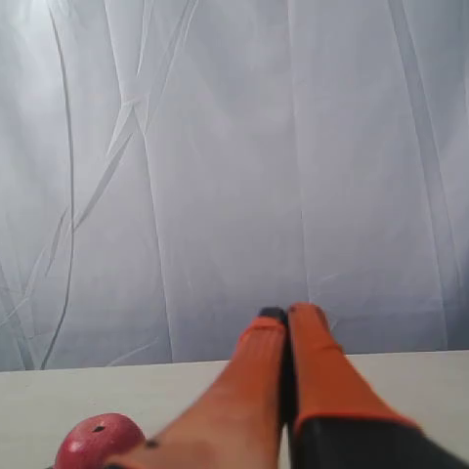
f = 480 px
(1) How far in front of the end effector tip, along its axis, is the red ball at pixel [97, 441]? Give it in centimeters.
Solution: Roughly 23.0 centimeters.
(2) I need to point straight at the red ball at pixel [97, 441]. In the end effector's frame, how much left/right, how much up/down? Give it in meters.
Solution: You'd move 0.165 meters to the left and 0.262 meters down.
